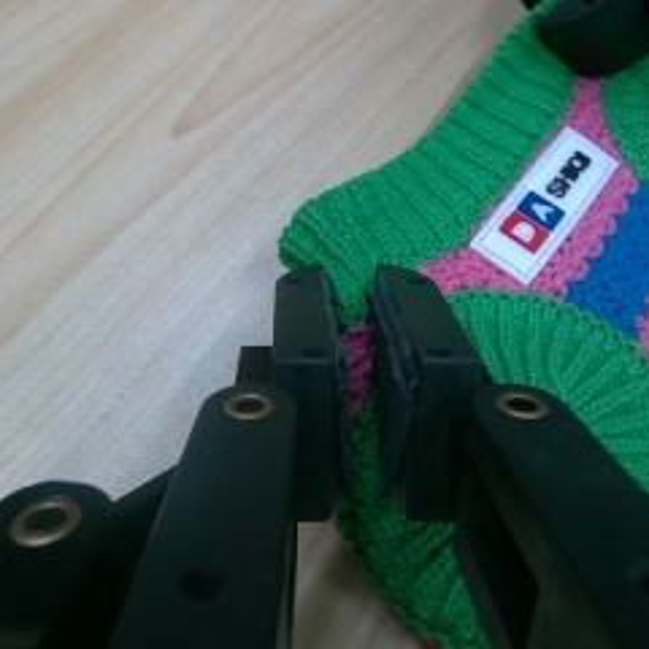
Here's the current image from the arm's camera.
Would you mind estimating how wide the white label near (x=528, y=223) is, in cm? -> 1.3 centimetres
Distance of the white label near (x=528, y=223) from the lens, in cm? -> 11.2 centimetres
